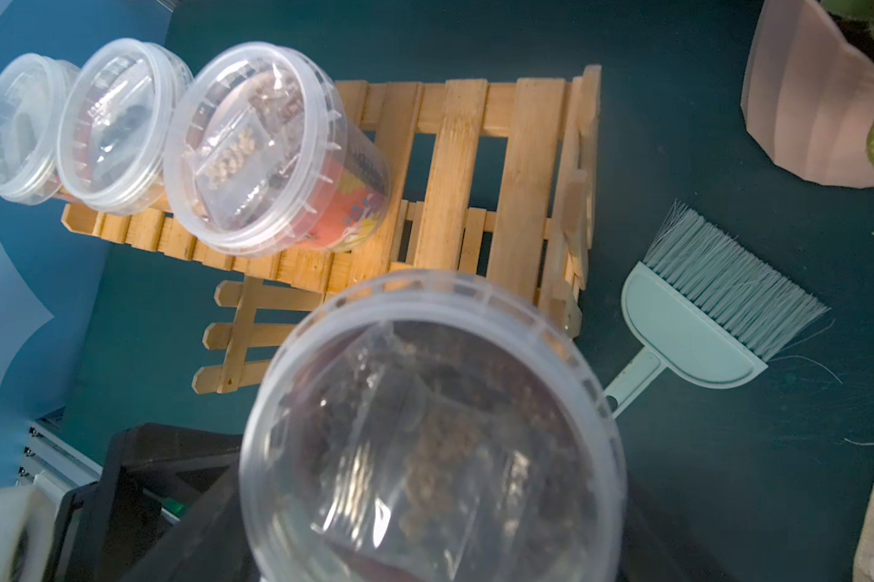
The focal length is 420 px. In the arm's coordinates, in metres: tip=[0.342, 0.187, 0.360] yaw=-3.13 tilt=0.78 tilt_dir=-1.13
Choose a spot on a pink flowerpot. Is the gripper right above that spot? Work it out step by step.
Pink flowerpot: pixel (846, 89)
Going straight down, the gripper lands at: (551, 381)
Error right in the image: about 0.183 m
Error up in the image: about 0.160 m
Image right, in the arm's axes = (cos(yaw), sin(yaw)) = (cos(-3.13), sin(-3.13)) = (-1.000, -0.012)
Image up, in the arm's axes = (-sin(yaw), cos(yaw)) = (0.012, -1.000)
Move = error right * image right + error up * image up = 0.183 * (-1.000, -0.012) + 0.160 * (0.012, -1.000) = (-0.181, -0.162) m
Target = tip + move = (0.342, 0.187) + (-0.181, -0.162) = (0.161, 0.025) m
Length of the move = sqrt((-0.181)^2 + (-0.162)^2) = 0.243 m
Lined up (within 0.02 m)? 0.243 >= 0.02, so no
